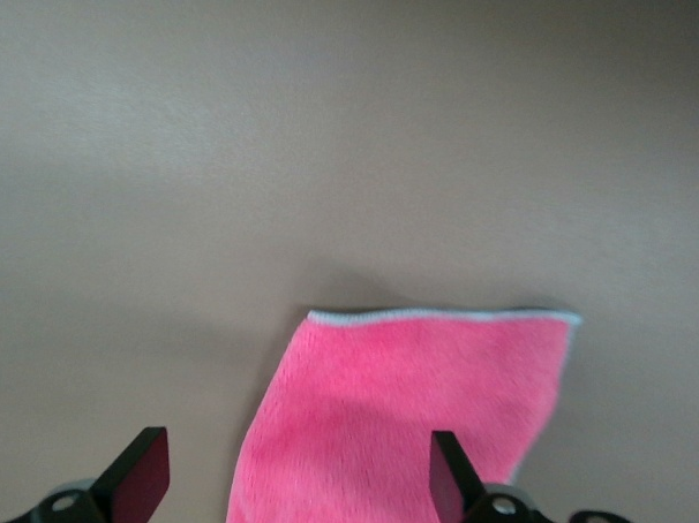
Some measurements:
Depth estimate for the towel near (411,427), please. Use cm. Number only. 24.9
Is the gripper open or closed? The gripper is open, with its two fingers spread apart.
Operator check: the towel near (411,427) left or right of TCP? right
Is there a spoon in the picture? No, there isn't one.
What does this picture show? A bright pink cloth with a light blue edge lies on a plain greyish surface, with two dark gripper fingers at the bottom of the view.
